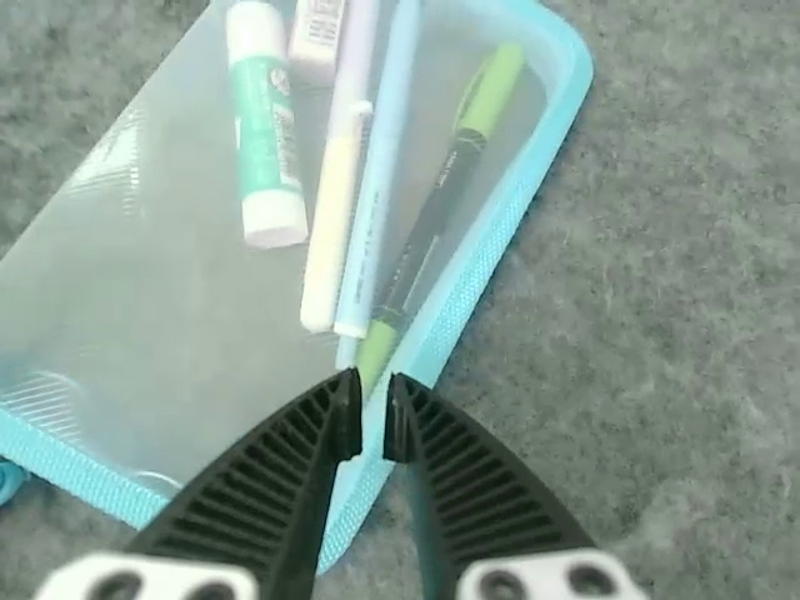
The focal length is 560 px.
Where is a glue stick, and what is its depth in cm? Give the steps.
Position in the image: (268, 169)
Edges: (235, 126), (294, 120)
Span in pixels = √((294 - 235)² + (126 - 120)²) = 59 px
Actual span ≈ 2.1 cm
Depth = focal length × actual span / span in pixels = 560 × 2.1 / 59 = 19.9 cm
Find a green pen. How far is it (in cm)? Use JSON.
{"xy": [490, 90], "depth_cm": 22.2}
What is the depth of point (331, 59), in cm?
21.5
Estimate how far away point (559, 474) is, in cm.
18.7
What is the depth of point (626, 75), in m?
0.232
